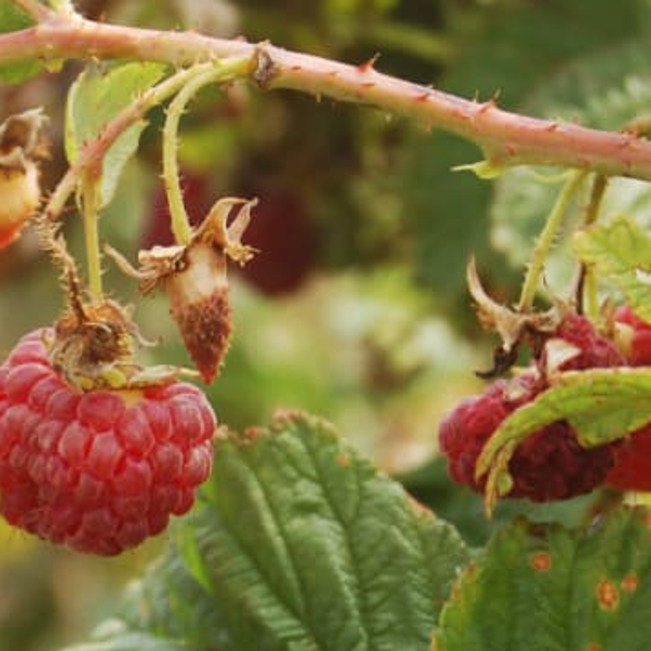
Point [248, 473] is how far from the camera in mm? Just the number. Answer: 263
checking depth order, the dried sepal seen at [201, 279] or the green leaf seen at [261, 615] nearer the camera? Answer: dried sepal
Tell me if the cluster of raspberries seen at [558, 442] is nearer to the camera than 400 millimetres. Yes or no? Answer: yes
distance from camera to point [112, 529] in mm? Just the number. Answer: 232
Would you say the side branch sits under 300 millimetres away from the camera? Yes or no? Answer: yes
